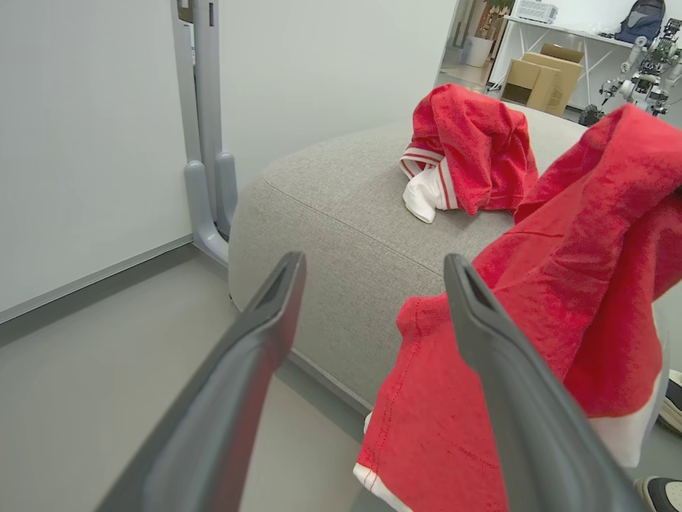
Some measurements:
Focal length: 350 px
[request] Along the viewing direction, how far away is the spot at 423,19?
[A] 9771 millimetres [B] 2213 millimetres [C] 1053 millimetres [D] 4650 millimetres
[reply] C
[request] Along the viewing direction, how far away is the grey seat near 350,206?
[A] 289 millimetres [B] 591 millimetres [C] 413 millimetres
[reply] C
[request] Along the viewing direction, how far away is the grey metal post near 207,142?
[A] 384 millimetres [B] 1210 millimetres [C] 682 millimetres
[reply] C
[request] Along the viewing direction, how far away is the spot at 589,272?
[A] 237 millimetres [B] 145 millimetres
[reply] B
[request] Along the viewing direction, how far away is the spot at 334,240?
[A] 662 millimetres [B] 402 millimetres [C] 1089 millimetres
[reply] B
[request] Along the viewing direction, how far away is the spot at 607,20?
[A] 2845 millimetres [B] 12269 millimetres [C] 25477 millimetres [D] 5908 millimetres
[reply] A
